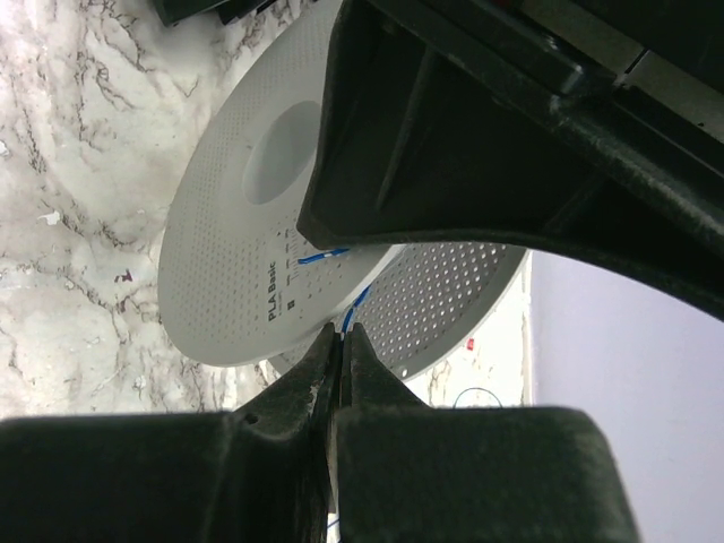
Operator: Give me the range from the camera to the surface at 220,89. Measure in inches.
Robot: 11 inches
Operator: Give me the range from the camera to the surface at 691,114. Measure in inches.
Robot: 3 inches
Operator: Give me the range from the camera to the surface at 703,502. Measure in inches.
Robot: 20 inches
